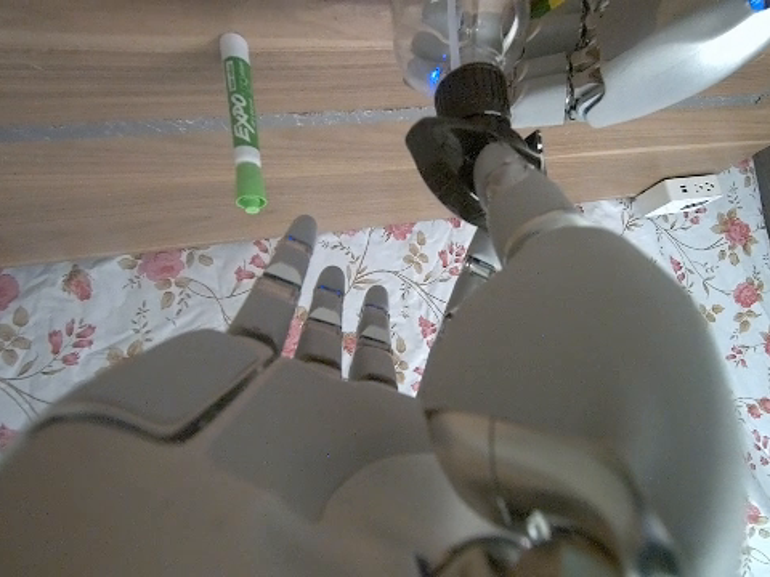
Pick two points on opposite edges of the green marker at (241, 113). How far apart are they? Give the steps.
Physical size ≈ 12.2 cm
Edge pixels: (233, 34), (252, 214)
Size in the image = √((252 − 233)² + (214 − 34)²) = 181 px
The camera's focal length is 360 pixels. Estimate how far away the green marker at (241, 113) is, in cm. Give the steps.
Distance from the camera = focal length × physical size ÷ size in the image = 360 × 12.2 ÷ 181 = 24.3 cm
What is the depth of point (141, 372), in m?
0.06
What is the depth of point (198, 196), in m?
0.42
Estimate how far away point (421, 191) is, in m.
0.53
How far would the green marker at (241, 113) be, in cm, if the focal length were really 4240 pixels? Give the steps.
Distance from the camera = focal length × physical size ÷ size in the image = 4240 × 12.2 ÷ 181 = 285.8 cm
